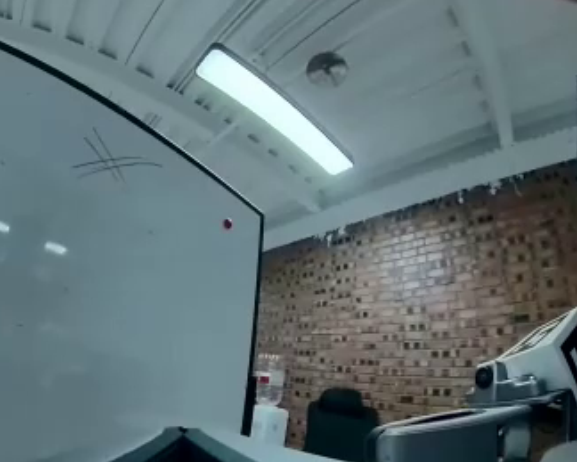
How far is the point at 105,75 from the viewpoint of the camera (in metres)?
1.397

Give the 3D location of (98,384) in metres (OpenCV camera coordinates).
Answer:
(-0.327, 0.270, 0.344)

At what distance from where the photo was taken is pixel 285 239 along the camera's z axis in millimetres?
3027

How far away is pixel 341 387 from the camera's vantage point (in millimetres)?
1976

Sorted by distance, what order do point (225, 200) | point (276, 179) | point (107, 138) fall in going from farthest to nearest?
point (276, 179) → point (225, 200) → point (107, 138)

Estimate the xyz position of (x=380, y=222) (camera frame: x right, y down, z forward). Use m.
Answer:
(0.777, -0.088, 2.438)

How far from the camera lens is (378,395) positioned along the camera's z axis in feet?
5.921

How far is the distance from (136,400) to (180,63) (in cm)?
193.4

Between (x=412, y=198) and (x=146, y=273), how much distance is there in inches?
89.82

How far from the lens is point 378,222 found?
8.050ft

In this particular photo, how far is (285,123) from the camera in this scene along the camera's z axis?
64.41 inches

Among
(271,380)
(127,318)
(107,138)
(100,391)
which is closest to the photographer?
(100,391)

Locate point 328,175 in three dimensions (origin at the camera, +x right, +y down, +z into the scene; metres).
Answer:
(0.388, -0.527, 2.764)

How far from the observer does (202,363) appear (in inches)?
23.28

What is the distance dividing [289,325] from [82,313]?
2318 millimetres

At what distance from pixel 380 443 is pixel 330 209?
2.735 metres

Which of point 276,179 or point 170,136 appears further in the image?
point 276,179

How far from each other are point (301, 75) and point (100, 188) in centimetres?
166.7

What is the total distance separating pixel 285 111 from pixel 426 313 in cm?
158.7

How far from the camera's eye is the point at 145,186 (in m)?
0.569

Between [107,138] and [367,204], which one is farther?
[367,204]

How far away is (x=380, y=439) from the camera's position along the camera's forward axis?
13.5cm

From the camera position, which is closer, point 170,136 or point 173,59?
point 173,59
